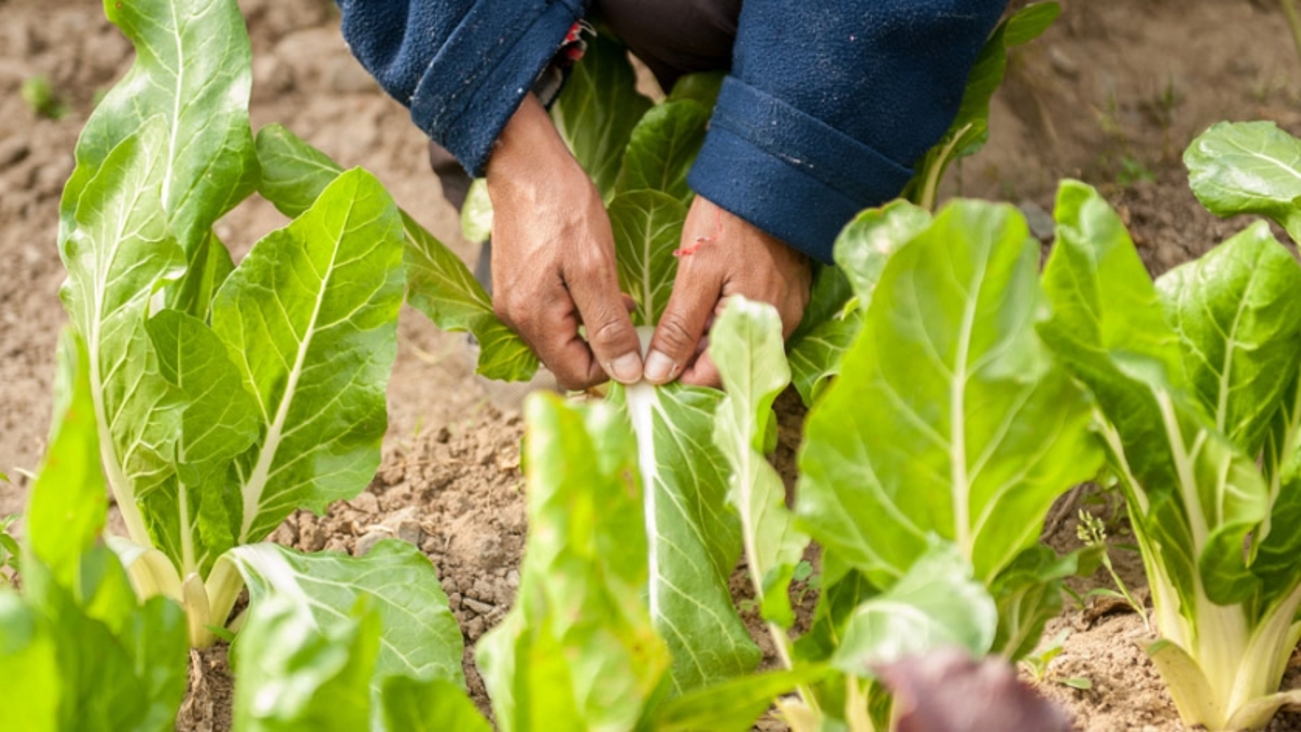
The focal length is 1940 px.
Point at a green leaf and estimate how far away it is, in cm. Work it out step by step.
Location: (120, 310)
Edge pixels: (120, 146), (138, 542)
Size in pixels = √((138 - 120)² + (542 - 146)²) = 396 px
True size ≈ 24.8 cm
Depth = focal length · true size / size in pixels = 1940 · 24.8 / 396 = 121.5 cm
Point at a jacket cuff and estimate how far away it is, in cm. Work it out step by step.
Location: (789, 171)
Edge pixels: (707, 136), (883, 201)
Size in pixels = √((883 - 707)² + (201 - 136)²) = 188 px
True size ≈ 12.5 cm
Depth = focal length · true size / size in pixels = 1940 · 12.5 / 188 = 129.0 cm
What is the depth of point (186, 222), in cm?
125.3
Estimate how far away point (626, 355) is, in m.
1.320
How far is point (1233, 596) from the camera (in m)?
1.090
